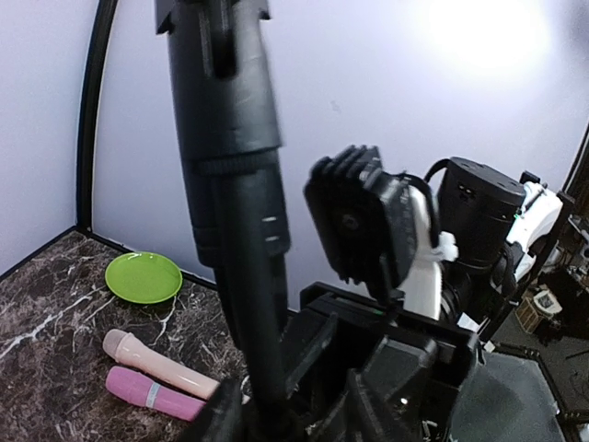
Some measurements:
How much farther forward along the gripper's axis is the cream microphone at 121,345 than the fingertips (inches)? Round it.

Something like 8 inches.

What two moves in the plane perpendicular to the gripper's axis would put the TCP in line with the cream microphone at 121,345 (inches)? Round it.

Shift 9 inches to the left and 9 inches down.

